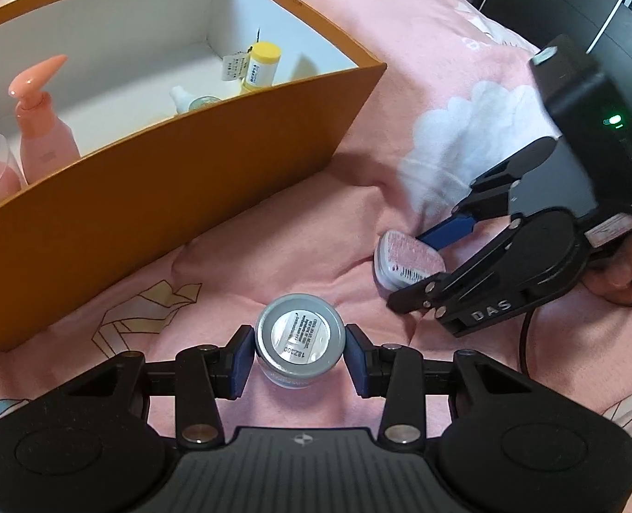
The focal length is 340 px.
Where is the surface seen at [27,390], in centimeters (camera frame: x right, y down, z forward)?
(-16.9, 8.1, 13.8)

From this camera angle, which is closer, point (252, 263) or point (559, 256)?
point (559, 256)

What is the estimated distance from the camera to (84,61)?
0.229 meters

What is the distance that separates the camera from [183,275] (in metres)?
0.216

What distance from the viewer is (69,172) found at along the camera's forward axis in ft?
0.333

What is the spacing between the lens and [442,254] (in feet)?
0.877

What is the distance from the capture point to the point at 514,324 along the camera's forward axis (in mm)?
245

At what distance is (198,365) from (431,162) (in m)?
0.217

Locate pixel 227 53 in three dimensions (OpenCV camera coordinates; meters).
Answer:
(-0.090, -0.211, 0.305)

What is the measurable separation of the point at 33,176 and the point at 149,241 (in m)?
0.098

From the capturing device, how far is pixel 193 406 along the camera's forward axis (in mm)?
70

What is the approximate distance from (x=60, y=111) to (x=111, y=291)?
0.605 feet

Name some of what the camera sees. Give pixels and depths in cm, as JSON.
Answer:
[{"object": "open orange box", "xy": [190, 183], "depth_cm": 17.1}, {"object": "pink pump bottle", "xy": [41, 123], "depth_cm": 14.8}, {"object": "small white bottle", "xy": [183, 97], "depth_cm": 24.3}, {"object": "tin", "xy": [407, 261], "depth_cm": 24.3}, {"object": "yellow-capped vial", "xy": [262, 65], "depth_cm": 22.0}, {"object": "small grey jar", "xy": [299, 344], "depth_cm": 14.2}]

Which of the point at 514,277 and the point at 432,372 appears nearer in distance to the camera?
the point at 432,372

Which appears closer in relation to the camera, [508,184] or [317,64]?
[508,184]

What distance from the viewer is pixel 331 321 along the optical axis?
0.489 ft

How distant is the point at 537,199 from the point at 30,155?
1.013 ft

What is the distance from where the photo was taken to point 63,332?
0.170 meters
